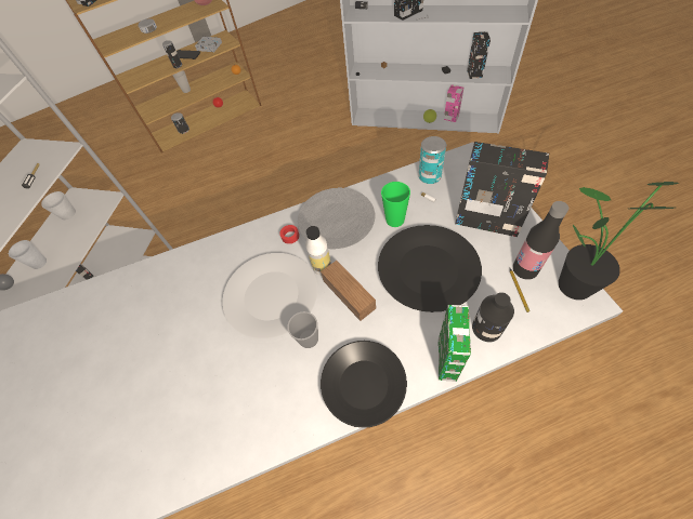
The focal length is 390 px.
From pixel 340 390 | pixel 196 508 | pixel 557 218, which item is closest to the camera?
pixel 557 218

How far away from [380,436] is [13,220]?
55.62 inches

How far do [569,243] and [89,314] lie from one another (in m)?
1.920

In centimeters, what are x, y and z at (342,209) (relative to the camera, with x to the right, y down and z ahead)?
(-1.1, -14.1, 110.1)

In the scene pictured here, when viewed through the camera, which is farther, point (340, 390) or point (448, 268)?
point (448, 268)

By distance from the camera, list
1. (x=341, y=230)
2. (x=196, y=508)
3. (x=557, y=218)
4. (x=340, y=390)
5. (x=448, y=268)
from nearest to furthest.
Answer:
1. (x=557, y=218)
2. (x=340, y=390)
3. (x=448, y=268)
4. (x=341, y=230)
5. (x=196, y=508)

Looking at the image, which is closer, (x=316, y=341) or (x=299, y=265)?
(x=316, y=341)

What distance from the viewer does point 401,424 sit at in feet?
4.924

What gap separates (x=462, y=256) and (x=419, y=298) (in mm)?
161

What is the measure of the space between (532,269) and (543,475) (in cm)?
90.5

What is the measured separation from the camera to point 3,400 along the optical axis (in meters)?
0.892

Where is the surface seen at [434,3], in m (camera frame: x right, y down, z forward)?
(0.434, -1.259, 1.938)

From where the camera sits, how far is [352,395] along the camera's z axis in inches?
32.51

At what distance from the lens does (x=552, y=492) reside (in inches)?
52.83

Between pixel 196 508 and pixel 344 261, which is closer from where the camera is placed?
pixel 344 261

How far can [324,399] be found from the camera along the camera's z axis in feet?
2.646

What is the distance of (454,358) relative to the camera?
70.8 centimetres

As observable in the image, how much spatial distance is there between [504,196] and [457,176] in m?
0.250

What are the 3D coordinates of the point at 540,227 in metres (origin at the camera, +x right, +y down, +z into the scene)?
(0.400, -0.066, 0.811)

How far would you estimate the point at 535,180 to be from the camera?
0.838 m

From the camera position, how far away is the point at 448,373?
0.784 m

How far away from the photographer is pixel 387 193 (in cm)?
101.2

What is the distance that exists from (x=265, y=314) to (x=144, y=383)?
0.999ft
